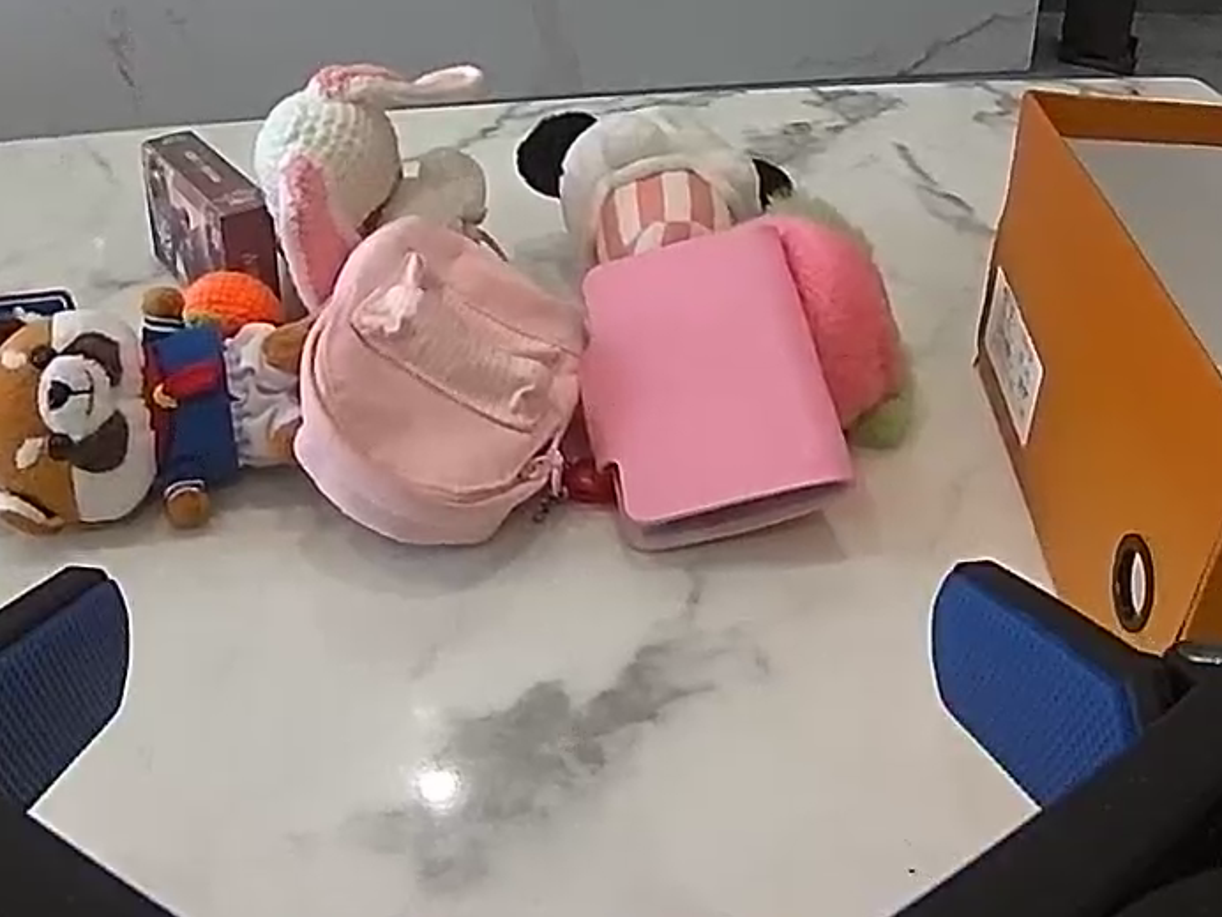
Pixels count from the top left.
To place the crochet bunny at the panda plush @ [647, 175], which direction across the image would it travel, left or right?
Answer: right
For reaching the pink mini backpack @ [444, 387], does the small dark box @ [205, 202] go up or down in the picture?
Answer: down
The pink-green plush @ [859, 308] is the target. Which way does the panda plush @ [647, 175] have to move in the image to reach it, right or left?
Answer: right
The spot occupied by the raccoon plush @ [108, 423] is where the pink mini backpack @ [444, 387] needs to end up; what move in the camera's left/right, up/down and forward/back directions gets it there? [m] Use signs: + is right and down and forward.
Answer: [-0.107, +0.011, -0.012]
is the pink wallet down or up from the small dark box @ [205, 202] in the frame
Answer: down
To bring the raccoon plush @ [108, 423] to the pink wallet, should the robot move it toward the left or the right side of the image?
Answer: right
Quick check: is the pink mini backpack @ [444, 387] too wide for fingers that open to 0.04 metres?
Answer: yes
